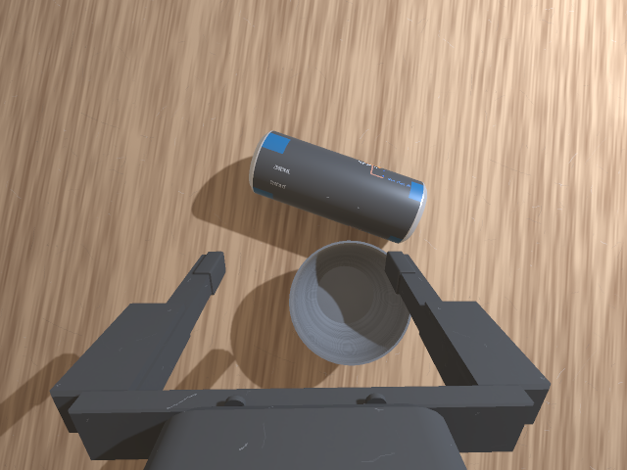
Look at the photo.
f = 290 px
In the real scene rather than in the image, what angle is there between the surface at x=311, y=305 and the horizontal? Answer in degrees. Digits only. 55
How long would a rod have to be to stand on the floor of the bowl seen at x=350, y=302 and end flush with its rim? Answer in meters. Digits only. 0.043
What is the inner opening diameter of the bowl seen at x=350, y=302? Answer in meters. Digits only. 0.088
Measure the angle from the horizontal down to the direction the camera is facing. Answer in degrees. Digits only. 86
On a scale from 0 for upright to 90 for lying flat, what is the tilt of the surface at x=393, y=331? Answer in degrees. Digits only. 14
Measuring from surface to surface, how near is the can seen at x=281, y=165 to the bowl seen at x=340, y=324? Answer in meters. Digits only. 0.012
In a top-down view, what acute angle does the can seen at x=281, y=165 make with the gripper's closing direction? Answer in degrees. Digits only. 20
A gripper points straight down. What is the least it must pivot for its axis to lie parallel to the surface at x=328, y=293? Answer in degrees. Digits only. 90
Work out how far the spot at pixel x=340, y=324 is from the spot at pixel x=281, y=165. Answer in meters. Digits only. 0.143
